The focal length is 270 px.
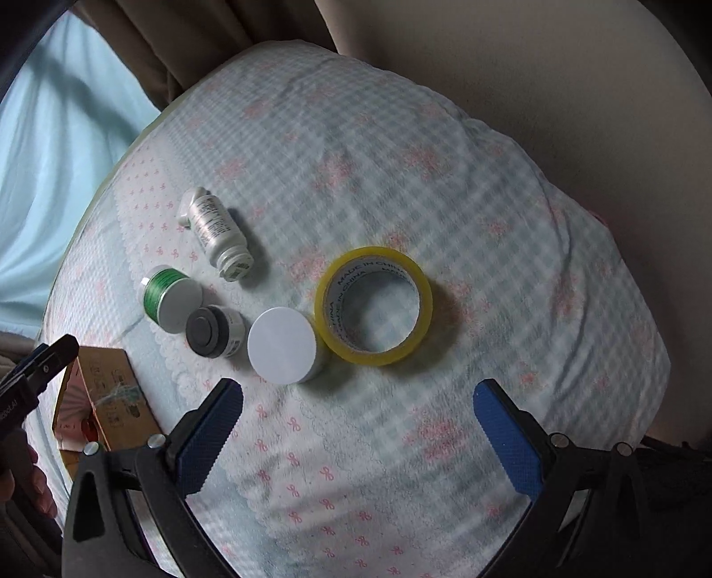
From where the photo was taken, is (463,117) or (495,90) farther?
(495,90)

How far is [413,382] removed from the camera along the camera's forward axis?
0.224m

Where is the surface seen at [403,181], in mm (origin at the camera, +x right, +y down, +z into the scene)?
(48, -124, 251)

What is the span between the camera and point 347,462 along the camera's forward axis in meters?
0.224

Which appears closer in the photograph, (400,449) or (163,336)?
(400,449)

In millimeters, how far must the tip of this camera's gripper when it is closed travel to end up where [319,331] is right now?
97

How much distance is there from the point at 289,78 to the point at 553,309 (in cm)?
48.3

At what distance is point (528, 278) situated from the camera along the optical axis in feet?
0.699

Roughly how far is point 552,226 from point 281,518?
42.4 cm

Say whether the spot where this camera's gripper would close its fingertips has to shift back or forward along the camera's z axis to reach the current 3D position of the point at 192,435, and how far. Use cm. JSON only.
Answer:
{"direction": "back", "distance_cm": 5.9}

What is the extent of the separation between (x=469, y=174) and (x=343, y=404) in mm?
257

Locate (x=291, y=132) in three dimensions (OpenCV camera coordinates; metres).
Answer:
(-0.083, -0.221, 0.291)

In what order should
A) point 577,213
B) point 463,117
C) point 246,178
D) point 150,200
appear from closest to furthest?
point 577,213 < point 463,117 < point 246,178 < point 150,200

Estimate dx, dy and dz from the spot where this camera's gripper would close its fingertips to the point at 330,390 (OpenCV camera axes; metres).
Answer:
(-0.025, 0.042, 0.113)

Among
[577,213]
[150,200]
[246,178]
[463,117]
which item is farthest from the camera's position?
[150,200]

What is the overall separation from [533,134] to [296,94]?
0.391m

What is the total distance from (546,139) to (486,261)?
12.57 inches

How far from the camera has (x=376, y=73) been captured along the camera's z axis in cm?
29.6

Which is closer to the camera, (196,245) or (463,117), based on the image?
(463,117)

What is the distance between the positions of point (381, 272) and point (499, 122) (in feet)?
1.351

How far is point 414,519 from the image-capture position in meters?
0.198

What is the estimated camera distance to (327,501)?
0.723 feet

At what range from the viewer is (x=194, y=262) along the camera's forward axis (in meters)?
0.298

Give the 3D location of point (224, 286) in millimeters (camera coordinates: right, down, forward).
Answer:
(-150, -21, 285)

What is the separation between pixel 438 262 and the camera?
0.235 meters

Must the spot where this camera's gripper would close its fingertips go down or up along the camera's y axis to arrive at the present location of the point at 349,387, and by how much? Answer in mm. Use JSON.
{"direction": "down", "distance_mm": 37}

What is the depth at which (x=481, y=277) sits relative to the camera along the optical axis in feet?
0.735
